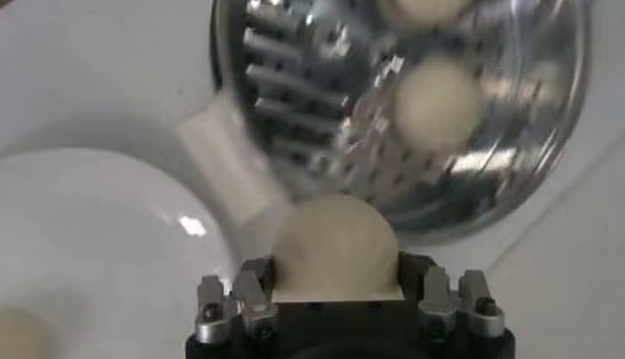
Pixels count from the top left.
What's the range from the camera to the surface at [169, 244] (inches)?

Approx. 18.4 in

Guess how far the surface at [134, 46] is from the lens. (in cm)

Approx. 44.5 cm

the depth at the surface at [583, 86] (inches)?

Approx. 13.0 in

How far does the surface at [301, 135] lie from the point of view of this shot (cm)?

Approx. 35.0 cm

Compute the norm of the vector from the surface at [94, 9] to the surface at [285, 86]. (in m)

Approx. 0.242 m

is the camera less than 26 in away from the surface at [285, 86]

Yes

